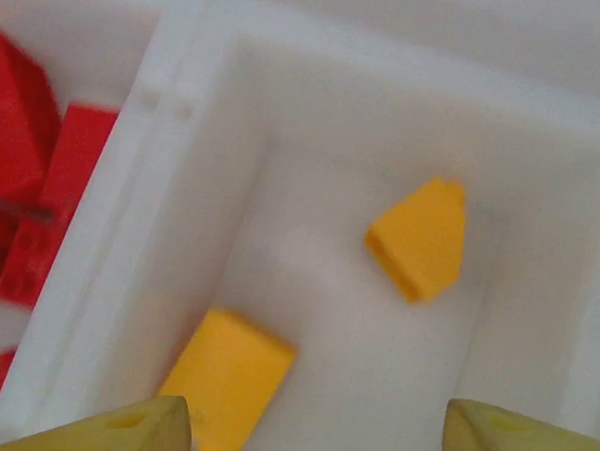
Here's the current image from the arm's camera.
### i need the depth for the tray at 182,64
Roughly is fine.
128 mm.

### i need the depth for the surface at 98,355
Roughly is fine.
114 mm.

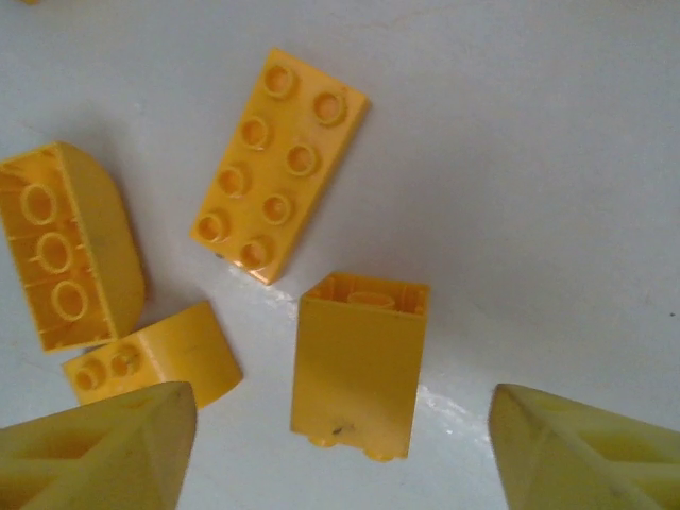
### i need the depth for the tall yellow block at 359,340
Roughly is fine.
101 mm.

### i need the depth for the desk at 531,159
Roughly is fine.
115 mm.

